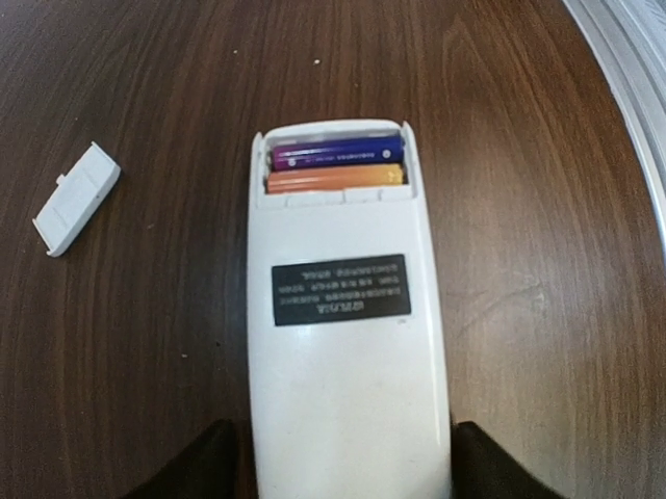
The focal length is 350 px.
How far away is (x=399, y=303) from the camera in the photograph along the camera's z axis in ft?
0.300

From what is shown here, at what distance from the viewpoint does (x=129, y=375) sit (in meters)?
0.106

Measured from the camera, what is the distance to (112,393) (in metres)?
0.104

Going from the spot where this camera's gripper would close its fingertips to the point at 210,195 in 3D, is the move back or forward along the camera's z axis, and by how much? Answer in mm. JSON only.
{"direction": "forward", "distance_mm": 29}

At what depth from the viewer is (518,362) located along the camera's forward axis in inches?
4.02

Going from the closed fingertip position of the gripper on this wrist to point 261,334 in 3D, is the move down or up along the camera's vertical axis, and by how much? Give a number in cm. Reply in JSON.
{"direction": "up", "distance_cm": 3.3}

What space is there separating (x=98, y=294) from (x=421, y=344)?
11.9 centimetres

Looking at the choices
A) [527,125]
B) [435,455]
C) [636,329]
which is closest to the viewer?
[435,455]

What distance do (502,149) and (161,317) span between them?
5.58 inches

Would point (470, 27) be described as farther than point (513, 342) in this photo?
Yes

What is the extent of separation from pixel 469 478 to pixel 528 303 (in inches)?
2.39

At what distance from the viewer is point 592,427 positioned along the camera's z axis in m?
0.094

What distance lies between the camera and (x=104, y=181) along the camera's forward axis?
12.4 cm

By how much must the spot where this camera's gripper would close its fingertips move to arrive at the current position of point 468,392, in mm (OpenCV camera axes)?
(39, -11, 8)

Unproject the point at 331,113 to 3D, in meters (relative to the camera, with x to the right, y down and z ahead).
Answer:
(-0.004, -0.058, 0.130)

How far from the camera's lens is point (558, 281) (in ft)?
0.356

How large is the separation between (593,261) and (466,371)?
0.066 m

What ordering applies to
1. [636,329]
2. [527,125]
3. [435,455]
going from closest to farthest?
1. [435,455]
2. [636,329]
3. [527,125]

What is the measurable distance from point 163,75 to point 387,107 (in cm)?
11.2

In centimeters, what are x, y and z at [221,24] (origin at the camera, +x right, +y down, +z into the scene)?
(-6.5, -12.7, 15.2)

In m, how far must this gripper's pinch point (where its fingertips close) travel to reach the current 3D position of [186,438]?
0.054

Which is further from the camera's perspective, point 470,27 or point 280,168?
point 470,27

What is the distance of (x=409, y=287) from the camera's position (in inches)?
3.65

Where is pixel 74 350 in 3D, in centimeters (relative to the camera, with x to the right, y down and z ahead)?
(-10.6, 3.6, 10.8)

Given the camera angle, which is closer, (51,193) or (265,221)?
(265,221)

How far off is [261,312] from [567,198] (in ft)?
0.392

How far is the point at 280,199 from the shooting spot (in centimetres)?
10.4
